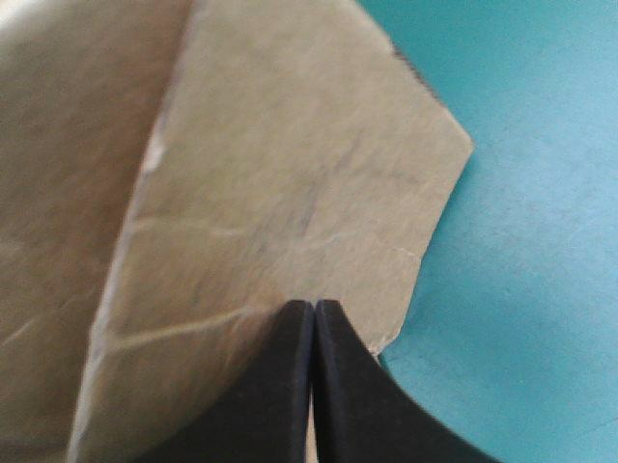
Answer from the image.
From where the picture was taken, pixel <435, 69> is about 25.2 cm away.
Between pixel <421, 412> and pixel <570, 314>, the greater distance from the camera belongs to pixel <570, 314>.
Straight-line distance, pixel <570, 314> to pixel <435, 69>: 13.6 cm.
